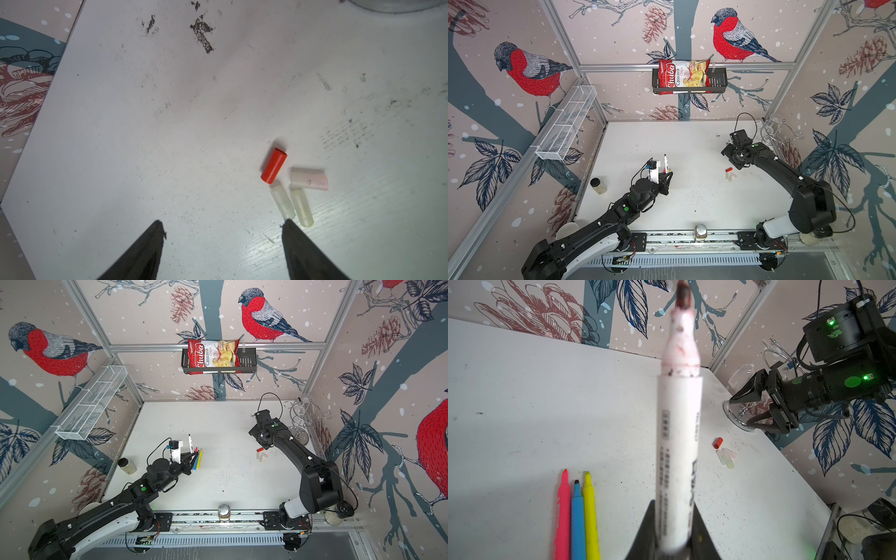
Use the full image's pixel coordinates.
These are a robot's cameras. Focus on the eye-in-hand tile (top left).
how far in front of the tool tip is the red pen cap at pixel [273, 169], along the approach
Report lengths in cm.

8.6cm

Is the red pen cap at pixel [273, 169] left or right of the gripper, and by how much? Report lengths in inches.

2.4in to the right

